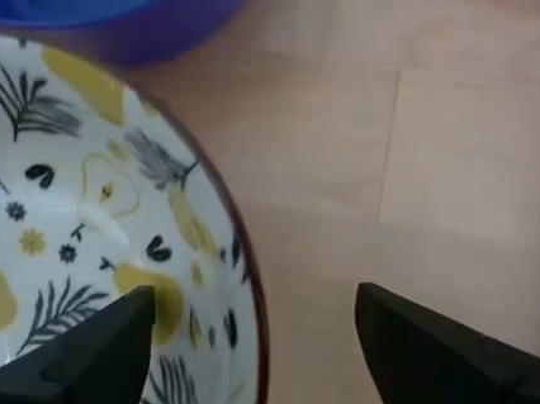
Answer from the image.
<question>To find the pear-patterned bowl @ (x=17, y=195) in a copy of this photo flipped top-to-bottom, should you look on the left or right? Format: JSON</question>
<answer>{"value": "left"}</answer>
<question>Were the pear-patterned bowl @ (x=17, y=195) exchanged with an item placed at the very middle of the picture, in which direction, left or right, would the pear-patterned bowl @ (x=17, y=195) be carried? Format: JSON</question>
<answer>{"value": "right"}</answer>
